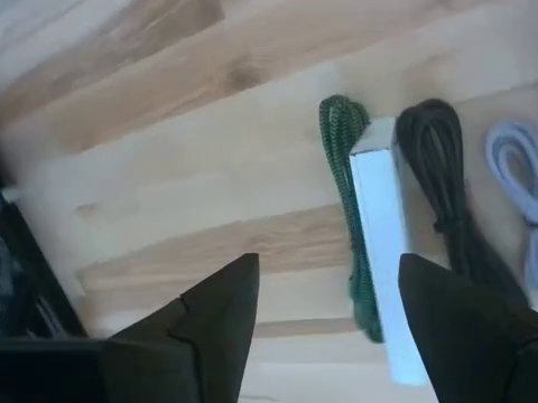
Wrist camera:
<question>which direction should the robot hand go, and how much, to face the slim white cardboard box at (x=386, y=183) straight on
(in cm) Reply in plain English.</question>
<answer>In the plane normal to the approach direction, the tool must move to align with the slim white cardboard box at (x=386, y=183) by 2.4 cm to the right and 1.3 cm up.</answer>
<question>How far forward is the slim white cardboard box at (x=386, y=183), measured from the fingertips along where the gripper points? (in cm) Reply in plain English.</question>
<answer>Along the tool axis, the slim white cardboard box at (x=386, y=183) sits beyond the tool tip by 4.0 cm.</answer>
